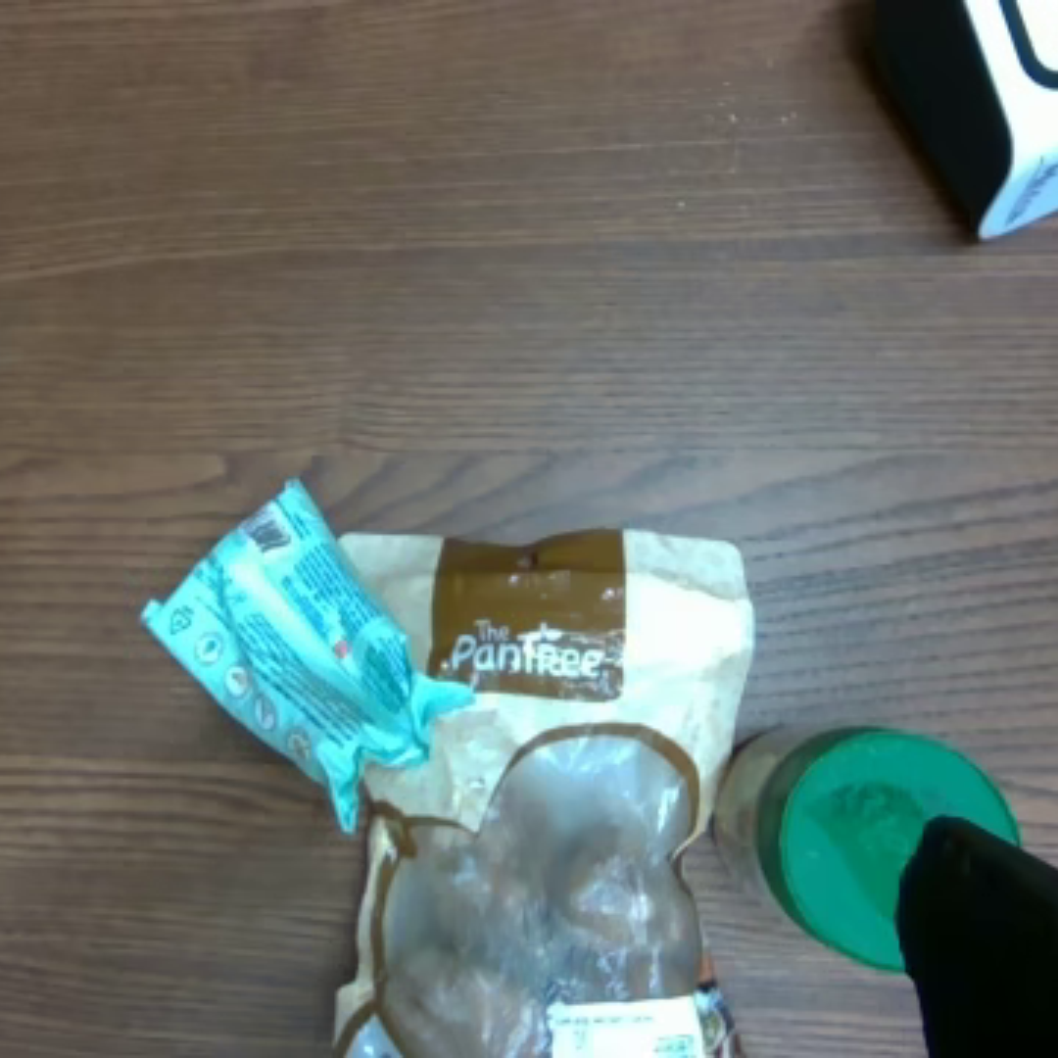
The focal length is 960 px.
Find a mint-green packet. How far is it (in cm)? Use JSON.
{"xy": [271, 621], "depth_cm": 33.8}
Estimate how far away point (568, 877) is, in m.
0.317
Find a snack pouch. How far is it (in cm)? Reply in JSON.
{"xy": [533, 950], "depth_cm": 30.9}
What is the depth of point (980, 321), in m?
0.373
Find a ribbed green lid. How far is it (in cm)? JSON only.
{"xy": [865, 780], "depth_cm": 26.6}
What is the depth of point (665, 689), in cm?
33.3
